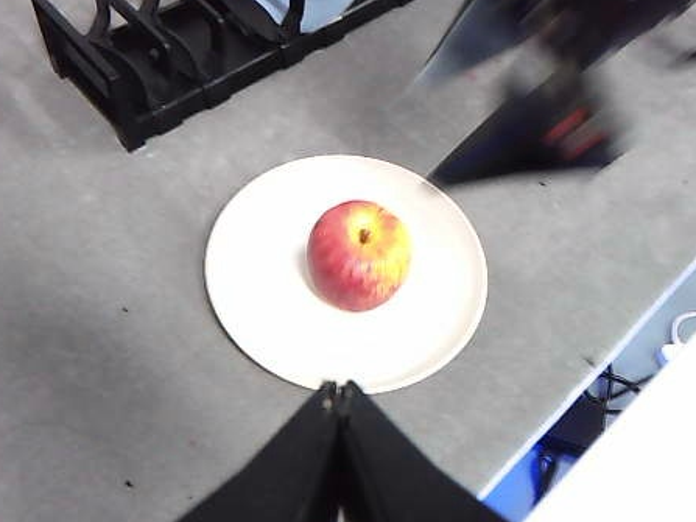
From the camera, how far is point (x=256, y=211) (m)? Approx. 0.530 m
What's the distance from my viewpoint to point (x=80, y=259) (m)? Approx. 0.513 m
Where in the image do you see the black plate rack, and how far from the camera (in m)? (x=142, y=59), 0.601 m
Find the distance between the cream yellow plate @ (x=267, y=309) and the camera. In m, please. Approx. 0.495 m
